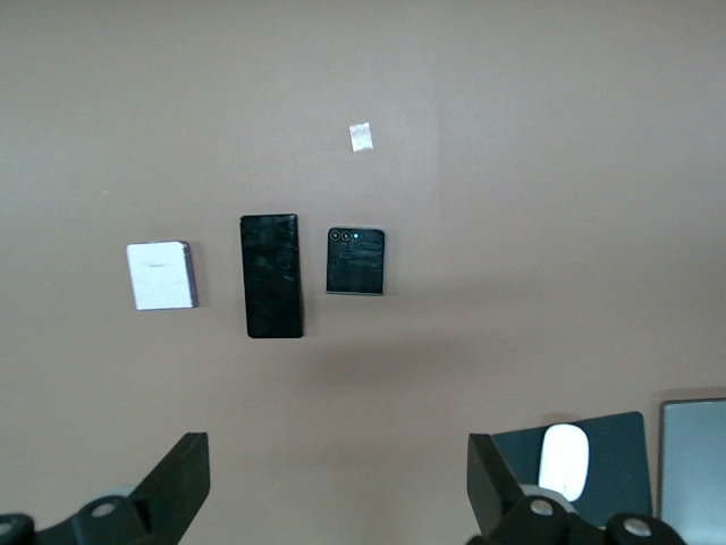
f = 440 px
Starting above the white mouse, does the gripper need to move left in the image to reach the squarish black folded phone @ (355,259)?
Yes.
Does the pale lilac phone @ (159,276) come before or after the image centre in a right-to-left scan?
After.
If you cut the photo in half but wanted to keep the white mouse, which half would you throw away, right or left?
Left.
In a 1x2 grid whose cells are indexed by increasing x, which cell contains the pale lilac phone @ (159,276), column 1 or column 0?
Column 0.
